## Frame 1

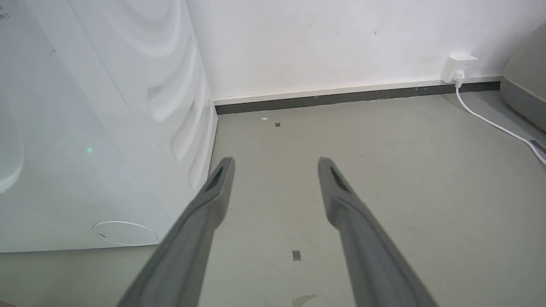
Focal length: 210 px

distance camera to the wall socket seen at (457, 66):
0.711 metres
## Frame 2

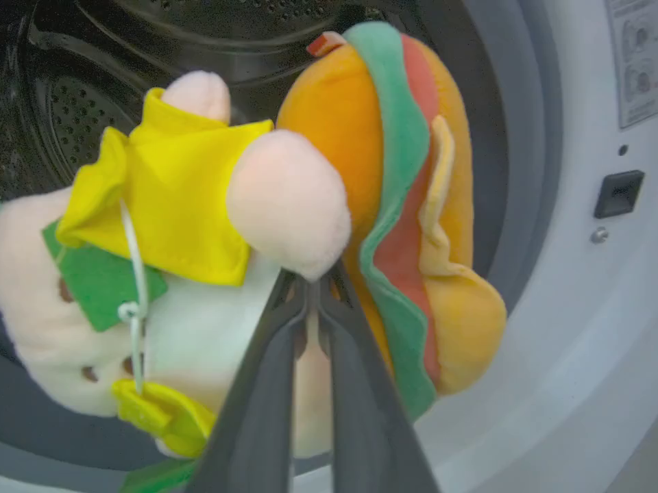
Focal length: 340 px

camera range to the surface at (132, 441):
0.218 metres
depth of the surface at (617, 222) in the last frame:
0.167 metres
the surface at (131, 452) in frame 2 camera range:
0.211 metres
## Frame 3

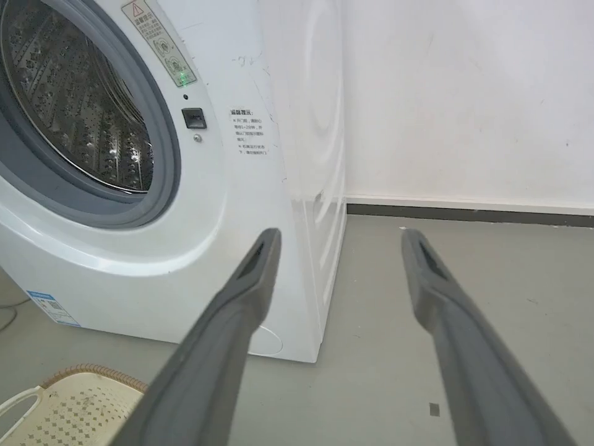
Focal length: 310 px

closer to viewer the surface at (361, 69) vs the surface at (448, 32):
The surface at (448, 32)
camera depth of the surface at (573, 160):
0.681 metres
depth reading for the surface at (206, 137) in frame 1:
0.623 metres
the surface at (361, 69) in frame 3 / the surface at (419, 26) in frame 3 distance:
0.153 metres
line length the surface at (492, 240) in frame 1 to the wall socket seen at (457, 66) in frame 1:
0.596 metres
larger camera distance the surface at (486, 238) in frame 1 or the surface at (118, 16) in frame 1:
The surface at (486, 238) in frame 1
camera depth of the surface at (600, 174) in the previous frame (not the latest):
0.152 metres
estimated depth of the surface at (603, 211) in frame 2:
0.161 metres
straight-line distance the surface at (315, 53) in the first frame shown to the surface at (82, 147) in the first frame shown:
0.660 metres
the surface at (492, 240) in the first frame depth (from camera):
0.427 metres
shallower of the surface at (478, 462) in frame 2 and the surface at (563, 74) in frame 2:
The surface at (563, 74) in frame 2
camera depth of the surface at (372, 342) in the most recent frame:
0.615 metres
